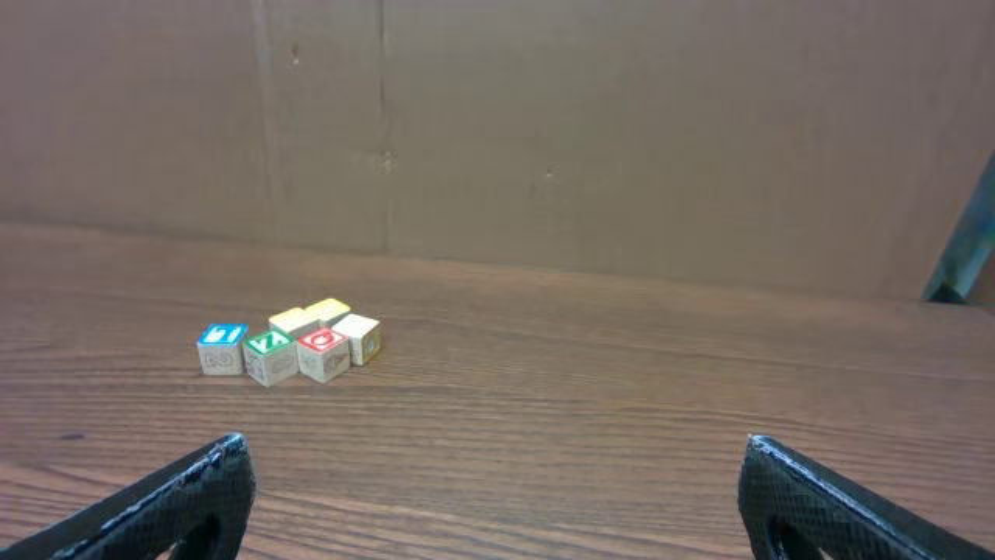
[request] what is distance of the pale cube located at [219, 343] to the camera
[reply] 0.394 m
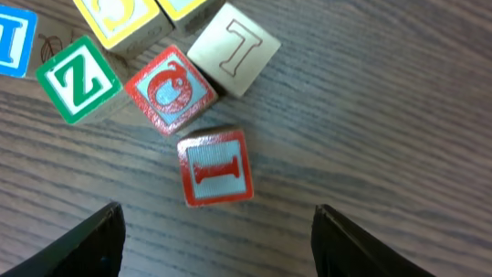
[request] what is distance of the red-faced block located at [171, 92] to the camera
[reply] 0.128 m
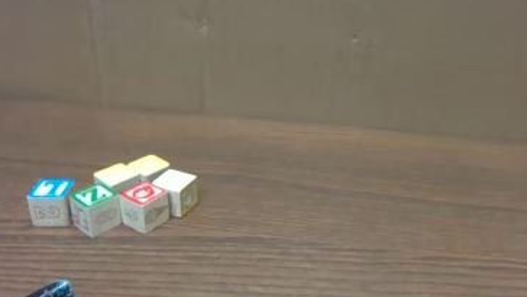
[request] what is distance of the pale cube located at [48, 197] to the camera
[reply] 0.393 m
